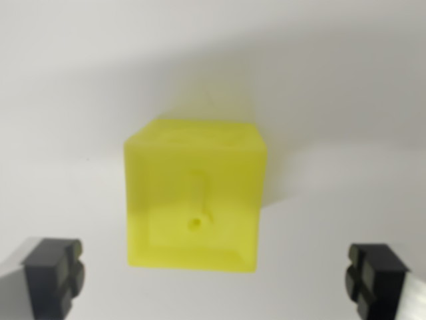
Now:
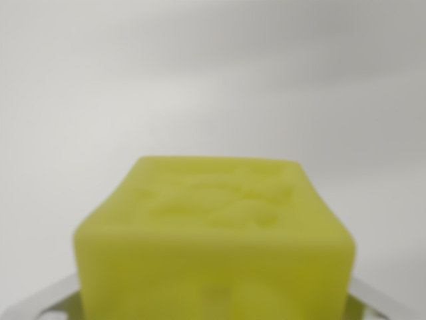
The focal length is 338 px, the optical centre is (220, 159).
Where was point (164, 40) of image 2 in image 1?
[91, 20]
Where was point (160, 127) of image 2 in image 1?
[90, 183]
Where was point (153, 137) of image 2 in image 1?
[77, 201]
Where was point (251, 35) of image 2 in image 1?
[262, 14]
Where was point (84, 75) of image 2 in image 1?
out of view
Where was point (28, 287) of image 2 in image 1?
out of view
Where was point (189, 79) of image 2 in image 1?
[141, 98]
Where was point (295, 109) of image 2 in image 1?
[342, 156]
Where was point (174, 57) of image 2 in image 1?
[112, 55]
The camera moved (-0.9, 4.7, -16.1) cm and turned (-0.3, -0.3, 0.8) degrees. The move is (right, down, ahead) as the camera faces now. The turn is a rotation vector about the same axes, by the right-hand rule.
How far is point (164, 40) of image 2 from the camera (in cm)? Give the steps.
Match in image 1: (91, 20)
Lens distortion: small
Without the rotation = (91, 20) rotated by (0.3, 0.3, -0.8) degrees = (91, 20)
Disparity in x = 91 - 164 = -73 px
Pixels from centre = 91 - 220 = -129 px
Depth = (focal length * move right - pixels from centre * move ahead) / disparity = (338 * (-0.9) - (-129) * (-16.1)) / (-73) = (-304.2 - 2076.9) / (-73) = -2381.1 / (-73) = 32.6 cm
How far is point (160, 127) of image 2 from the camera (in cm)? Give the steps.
Match in image 1: (90, 183)
Lens distortion: small
Without the rotation = (90, 183) rotated by (0.3, 0.3, -0.8) degrees = (92, 183)
Disparity in x = 92 - 160 = -68 px
Pixels from centre = 92 - 220 = -128 px
Depth = (focal length * move right - pixels from centre * move ahead) / disparity = (338 * (-0.9) - (-128) * (-16.1)) / (-68) = (-304.2 - 2060.8) / (-68) = -2365 / (-68) = 34.8 cm
